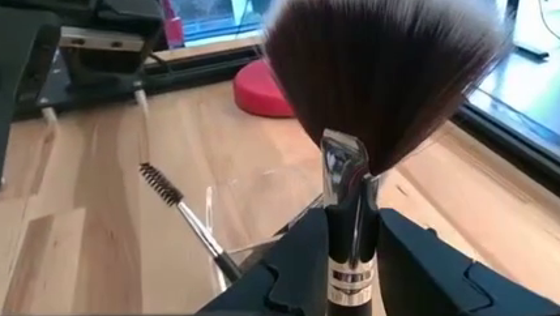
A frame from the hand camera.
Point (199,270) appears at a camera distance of 30.2 centimetres.
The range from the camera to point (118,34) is 24.2 centimetres.
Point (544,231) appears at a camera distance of 29.3 centimetres.
